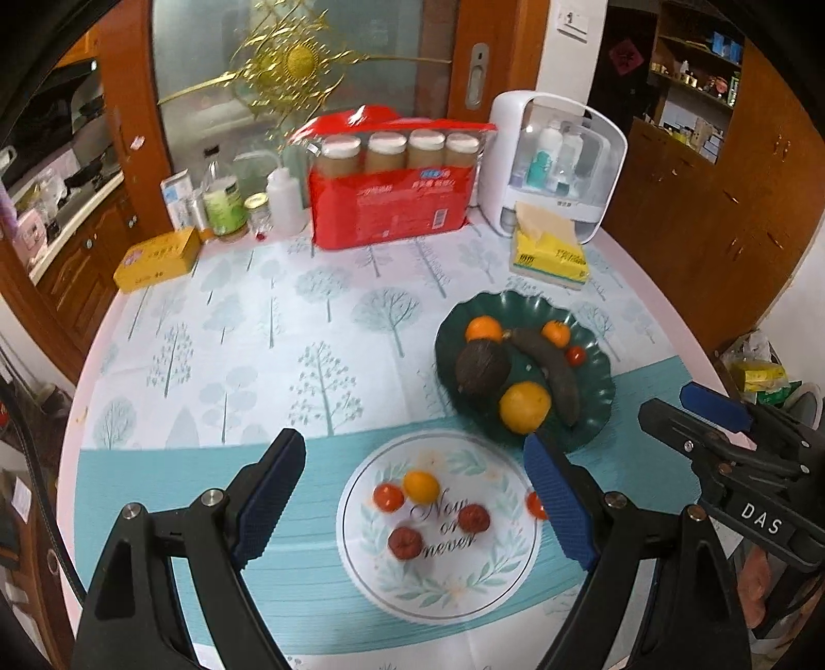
Nearer to camera: the dark green scalloped plate at column 514, row 310, or the dark avocado at column 482, row 364? Answer in a sentence.
The dark avocado is closest.
What gripper opening do I need for the dark avocado at column 482, row 364? Answer in a sentence.
It measures about 0.060 m.
